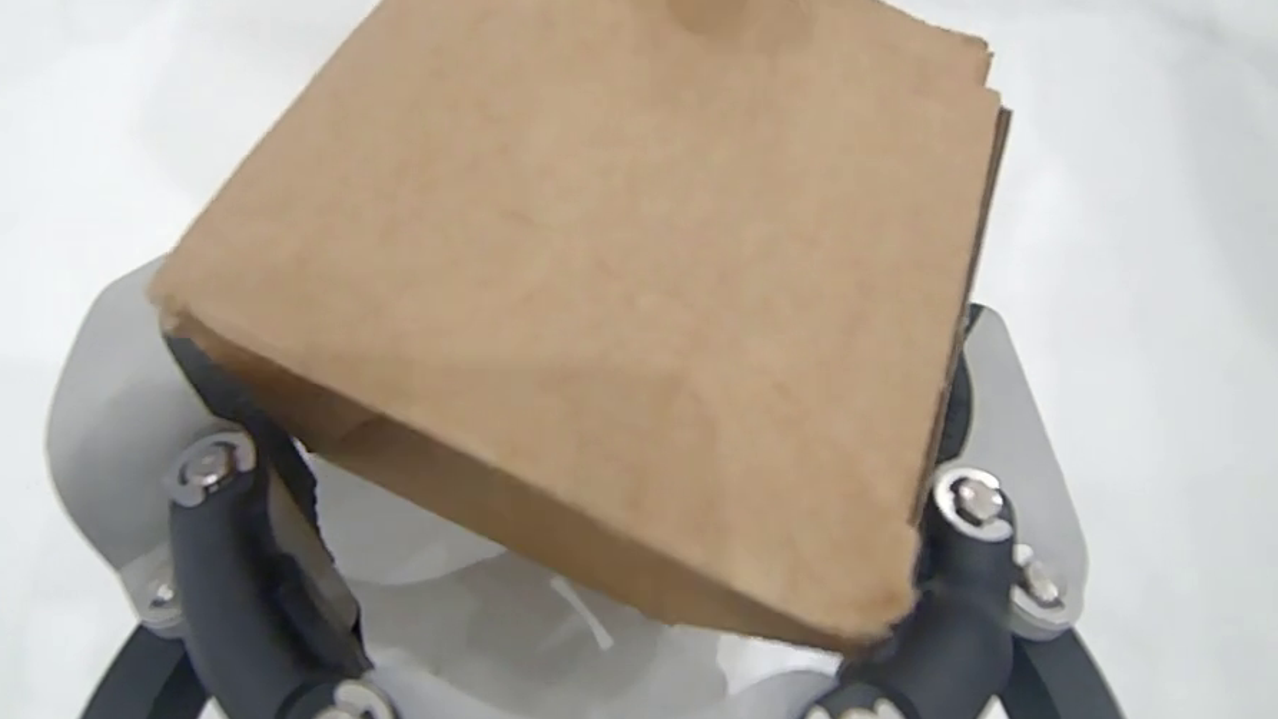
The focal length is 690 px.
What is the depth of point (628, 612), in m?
0.135
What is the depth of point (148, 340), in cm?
8.3
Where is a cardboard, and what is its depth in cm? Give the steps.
Location: (607, 251)
Endpoints: (307, 88), (943, 391)
Apparent size = sqrt((943 - 307)^2 + (391 - 88)^2) = 704 px
Actual size: about 8.6 cm
Distance from the camera = focal length * actual size / apparent size = 690 * 8.6 / 704 = 8.4 cm
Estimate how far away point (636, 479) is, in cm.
7.0
